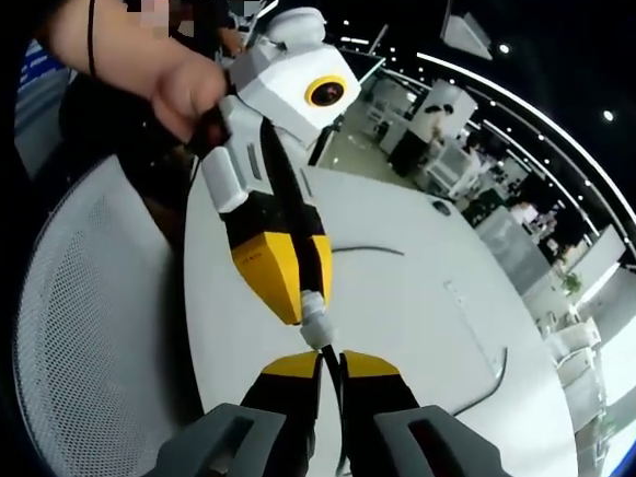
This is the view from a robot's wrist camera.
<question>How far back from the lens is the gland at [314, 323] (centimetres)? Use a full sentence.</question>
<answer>The z-distance from the camera to the gland at [314, 323] is 11.2 cm.</answer>
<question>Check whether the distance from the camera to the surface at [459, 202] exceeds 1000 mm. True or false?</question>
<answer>true</answer>
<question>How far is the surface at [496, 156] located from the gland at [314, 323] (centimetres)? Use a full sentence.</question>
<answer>Measured in 3D, the distance from the surface at [496, 156] to the gland at [314, 323] is 414.0 cm.</answer>
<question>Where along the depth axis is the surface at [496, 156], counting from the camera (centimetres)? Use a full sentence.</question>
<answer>The z-distance from the camera to the surface at [496, 156] is 275.6 cm.</answer>
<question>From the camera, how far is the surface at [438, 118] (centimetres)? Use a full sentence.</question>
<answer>Seen from the camera, the surface at [438, 118] lies at a depth of 275.6 cm.</answer>
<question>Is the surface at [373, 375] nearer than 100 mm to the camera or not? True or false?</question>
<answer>true</answer>
